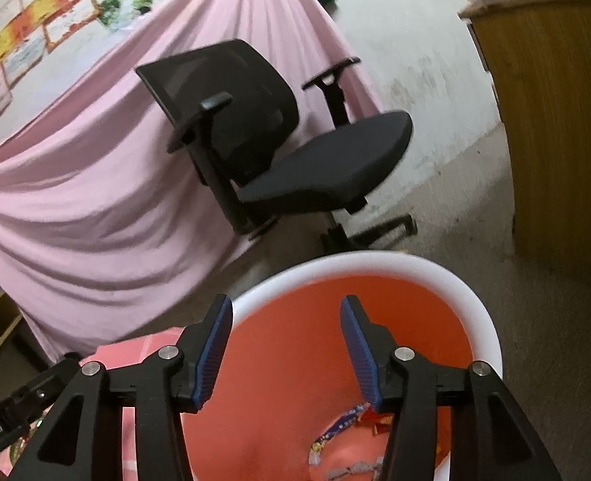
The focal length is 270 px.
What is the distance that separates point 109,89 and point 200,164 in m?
0.638

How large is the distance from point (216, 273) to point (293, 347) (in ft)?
2.502

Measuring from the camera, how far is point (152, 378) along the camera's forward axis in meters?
0.063

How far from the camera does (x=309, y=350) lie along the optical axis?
1.021 ft

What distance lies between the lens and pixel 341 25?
0.933m

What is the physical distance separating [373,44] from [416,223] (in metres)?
0.863

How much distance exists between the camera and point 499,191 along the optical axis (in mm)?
968

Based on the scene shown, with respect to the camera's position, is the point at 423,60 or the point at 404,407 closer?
the point at 404,407

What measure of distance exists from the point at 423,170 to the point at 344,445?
4.358 feet

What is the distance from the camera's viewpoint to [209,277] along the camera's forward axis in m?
0.999

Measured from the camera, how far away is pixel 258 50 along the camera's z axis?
0.829 m

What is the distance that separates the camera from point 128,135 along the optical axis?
788 mm

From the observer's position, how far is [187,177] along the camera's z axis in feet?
2.910

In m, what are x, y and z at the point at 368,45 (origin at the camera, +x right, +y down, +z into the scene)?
(0.356, -0.903, 1.003)

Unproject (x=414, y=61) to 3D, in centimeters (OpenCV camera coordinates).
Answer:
(64.4, -92.8, 110.4)

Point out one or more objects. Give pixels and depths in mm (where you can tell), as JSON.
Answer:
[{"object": "wooden counter", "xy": [564, 121]}, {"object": "black office chair", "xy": [329, 162], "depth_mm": 537}]

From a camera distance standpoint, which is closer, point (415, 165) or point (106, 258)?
point (106, 258)

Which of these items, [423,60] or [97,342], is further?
[423,60]
